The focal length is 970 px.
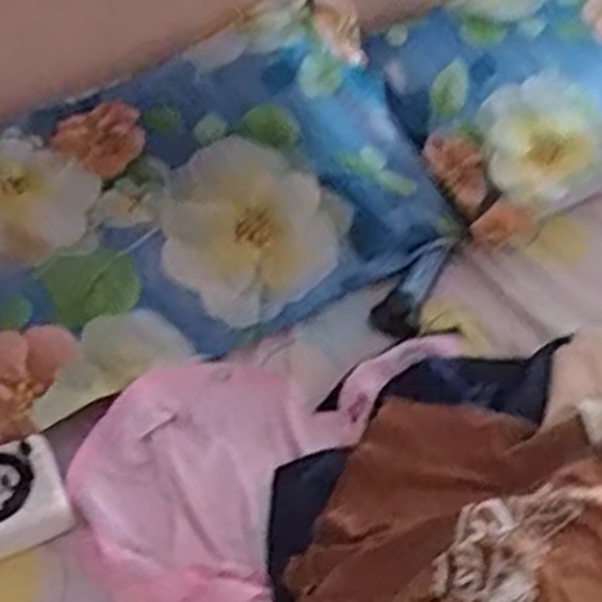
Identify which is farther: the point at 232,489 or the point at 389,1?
the point at 389,1

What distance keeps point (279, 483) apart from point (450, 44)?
27.59 inches

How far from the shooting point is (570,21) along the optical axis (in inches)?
55.27

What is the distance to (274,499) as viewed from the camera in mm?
1020

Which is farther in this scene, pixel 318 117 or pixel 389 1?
pixel 389 1

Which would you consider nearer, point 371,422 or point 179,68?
point 371,422

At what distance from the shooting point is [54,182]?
1172mm

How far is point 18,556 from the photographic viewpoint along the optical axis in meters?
1.021

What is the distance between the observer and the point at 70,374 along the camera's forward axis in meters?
1.093

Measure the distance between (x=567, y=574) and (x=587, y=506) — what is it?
0.082 meters

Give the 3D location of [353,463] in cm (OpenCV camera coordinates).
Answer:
(5.5, 17.2, 101.5)

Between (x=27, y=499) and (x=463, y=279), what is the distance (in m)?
0.564

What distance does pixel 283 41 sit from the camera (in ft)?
4.284

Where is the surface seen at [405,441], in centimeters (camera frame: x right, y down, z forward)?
(11.1, 14.9, 101.2)

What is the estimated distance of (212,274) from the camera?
1.158 meters

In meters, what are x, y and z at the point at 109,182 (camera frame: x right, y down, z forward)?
(-0.220, -0.136, 1.171)

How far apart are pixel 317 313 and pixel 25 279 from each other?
0.340 m

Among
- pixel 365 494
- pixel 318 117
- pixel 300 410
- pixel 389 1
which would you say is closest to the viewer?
pixel 365 494

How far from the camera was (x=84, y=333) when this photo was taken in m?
1.103

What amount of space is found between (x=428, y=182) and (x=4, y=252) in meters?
0.524

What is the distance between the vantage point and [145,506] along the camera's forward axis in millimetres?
1093

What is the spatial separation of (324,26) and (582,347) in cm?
57.7

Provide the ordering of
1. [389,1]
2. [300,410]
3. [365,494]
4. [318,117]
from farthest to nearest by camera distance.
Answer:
[389,1]
[318,117]
[300,410]
[365,494]
